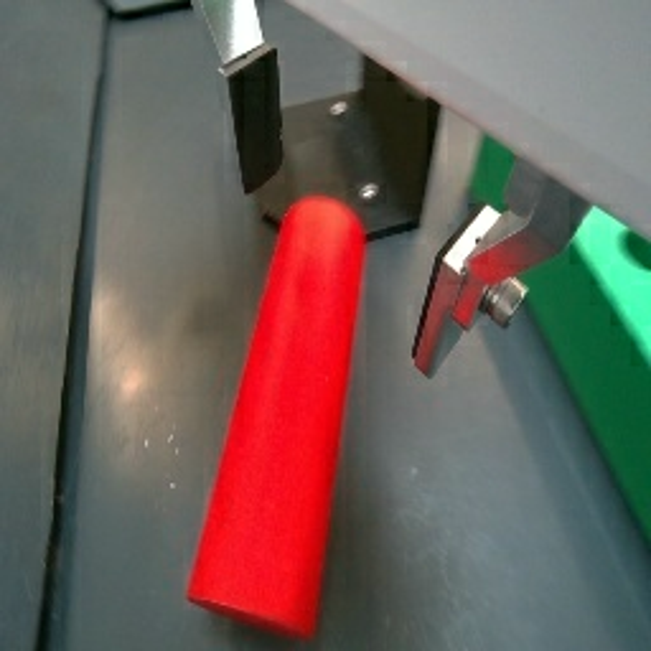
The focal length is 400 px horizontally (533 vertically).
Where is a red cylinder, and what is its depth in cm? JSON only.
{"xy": [260, 555], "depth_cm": 13.7}
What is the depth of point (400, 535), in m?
0.184
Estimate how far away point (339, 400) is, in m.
0.177
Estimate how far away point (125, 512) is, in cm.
19.3
